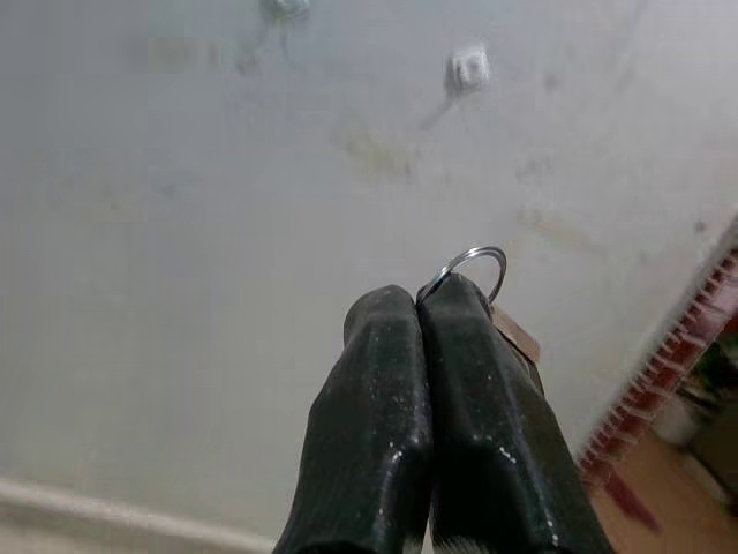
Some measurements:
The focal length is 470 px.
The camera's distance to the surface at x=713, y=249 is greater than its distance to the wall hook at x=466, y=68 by 86 millimeters.
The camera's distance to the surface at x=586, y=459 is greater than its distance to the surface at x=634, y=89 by 188 millimeters.
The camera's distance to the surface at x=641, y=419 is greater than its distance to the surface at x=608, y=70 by 168 millimeters.
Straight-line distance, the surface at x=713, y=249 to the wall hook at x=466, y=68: 431 millimeters.
